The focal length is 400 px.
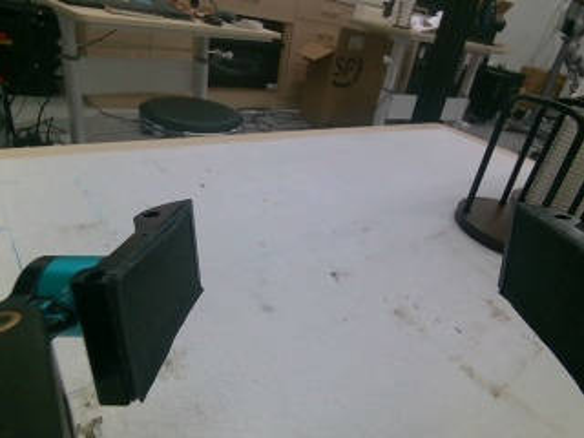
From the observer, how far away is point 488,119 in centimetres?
338.1

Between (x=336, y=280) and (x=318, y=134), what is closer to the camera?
(x=336, y=280)

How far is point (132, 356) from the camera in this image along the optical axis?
0.236 feet

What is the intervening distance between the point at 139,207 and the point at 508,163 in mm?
535

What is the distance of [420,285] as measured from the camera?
28.2 centimetres

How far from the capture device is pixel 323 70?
8.733 feet

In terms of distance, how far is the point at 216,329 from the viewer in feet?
0.716

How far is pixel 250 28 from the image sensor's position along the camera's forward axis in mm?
1623

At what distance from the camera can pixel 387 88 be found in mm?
2375

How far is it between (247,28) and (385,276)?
156.8 cm

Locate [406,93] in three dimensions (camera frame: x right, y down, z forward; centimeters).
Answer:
(75.7, -82.9, 258.4)

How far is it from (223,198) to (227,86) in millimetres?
2598

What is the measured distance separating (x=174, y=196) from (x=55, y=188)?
88mm

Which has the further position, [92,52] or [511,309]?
[92,52]

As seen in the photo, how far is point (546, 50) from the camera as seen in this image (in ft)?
11.510

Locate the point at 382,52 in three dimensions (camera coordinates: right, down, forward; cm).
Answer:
(61.7, -113.8, 266.0)

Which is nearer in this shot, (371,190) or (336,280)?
(336,280)

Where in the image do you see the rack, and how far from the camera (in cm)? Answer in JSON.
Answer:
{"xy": [488, 221], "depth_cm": 37.0}
